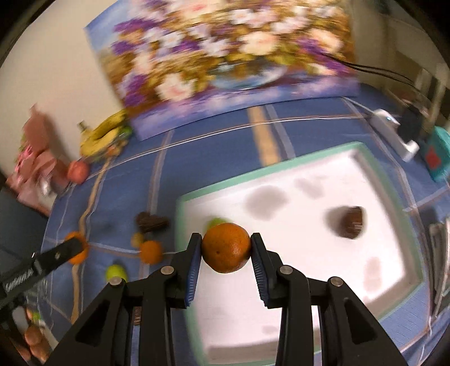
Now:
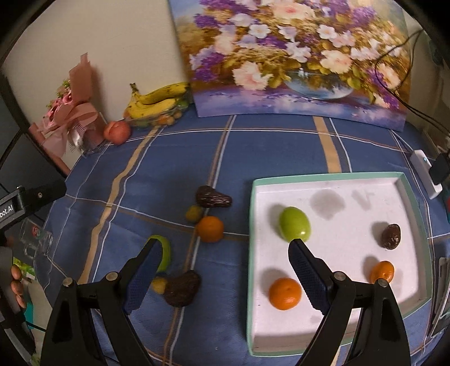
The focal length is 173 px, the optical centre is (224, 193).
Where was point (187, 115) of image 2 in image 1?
[132, 141]
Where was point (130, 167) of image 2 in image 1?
[90, 204]
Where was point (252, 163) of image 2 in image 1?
[185, 177]
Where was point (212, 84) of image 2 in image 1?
[142, 106]
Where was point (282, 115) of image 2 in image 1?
[216, 117]
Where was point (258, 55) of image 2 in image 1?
[176, 64]
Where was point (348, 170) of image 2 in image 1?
[289, 157]
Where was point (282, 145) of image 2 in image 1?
[214, 149]
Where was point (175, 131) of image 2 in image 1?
[122, 160]
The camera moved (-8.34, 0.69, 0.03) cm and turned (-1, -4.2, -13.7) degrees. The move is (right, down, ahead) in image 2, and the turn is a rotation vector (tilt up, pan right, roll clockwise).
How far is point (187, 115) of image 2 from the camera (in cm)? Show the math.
Match in image 1: (132, 141)
Lens distortion: too large to triangulate
Estimated depth ≈ 43.7 cm
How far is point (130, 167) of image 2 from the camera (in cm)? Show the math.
Match in image 1: (90, 204)
Lens distortion: too large to triangulate
Estimated depth ≈ 36.2 cm
